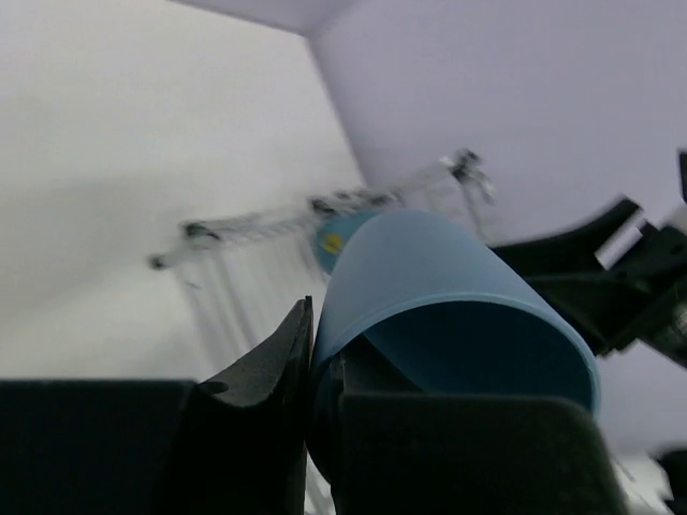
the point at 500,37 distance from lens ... 68 cm
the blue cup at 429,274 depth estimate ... 11 cm
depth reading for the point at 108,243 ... 40 cm
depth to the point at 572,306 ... 28 cm
